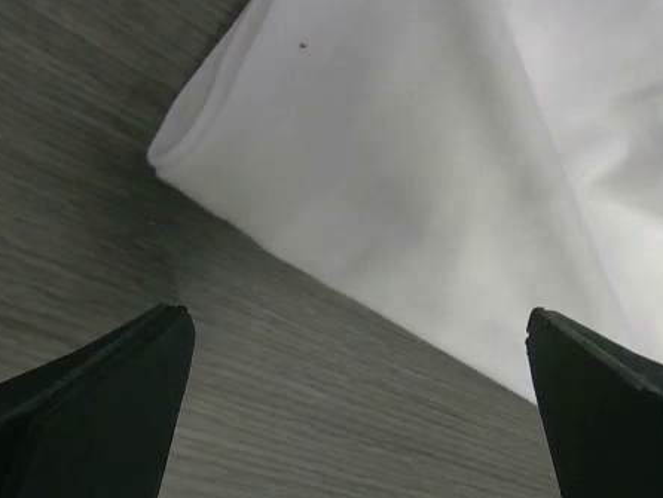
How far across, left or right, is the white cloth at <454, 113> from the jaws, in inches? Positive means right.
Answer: 1.1
